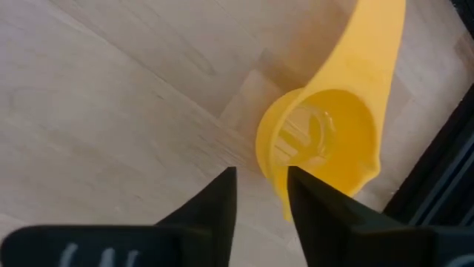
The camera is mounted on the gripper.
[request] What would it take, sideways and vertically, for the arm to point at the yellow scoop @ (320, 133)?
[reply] The offset is 3.3 cm right and 1.2 cm up.
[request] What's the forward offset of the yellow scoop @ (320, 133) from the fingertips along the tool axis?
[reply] Still 2.4 cm.
